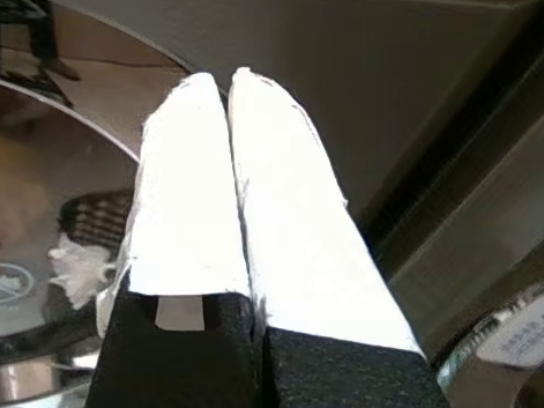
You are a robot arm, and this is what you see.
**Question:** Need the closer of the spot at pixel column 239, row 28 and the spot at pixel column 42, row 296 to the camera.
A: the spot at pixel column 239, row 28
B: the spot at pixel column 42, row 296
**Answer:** A

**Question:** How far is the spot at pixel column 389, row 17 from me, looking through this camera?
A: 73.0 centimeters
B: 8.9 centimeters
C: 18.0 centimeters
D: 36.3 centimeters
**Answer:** D

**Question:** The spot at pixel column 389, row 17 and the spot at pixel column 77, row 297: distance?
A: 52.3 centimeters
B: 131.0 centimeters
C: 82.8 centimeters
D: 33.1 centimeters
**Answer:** D

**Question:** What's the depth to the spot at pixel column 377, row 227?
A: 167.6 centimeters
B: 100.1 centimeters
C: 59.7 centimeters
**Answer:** C

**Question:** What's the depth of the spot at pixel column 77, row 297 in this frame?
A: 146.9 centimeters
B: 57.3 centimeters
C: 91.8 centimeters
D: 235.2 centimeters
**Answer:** B

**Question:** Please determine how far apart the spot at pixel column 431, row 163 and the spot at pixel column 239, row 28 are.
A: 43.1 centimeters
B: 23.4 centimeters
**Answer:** B

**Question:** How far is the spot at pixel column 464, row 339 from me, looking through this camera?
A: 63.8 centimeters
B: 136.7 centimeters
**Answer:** A

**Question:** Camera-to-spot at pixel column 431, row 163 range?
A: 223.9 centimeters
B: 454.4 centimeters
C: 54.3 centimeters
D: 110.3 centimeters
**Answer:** C

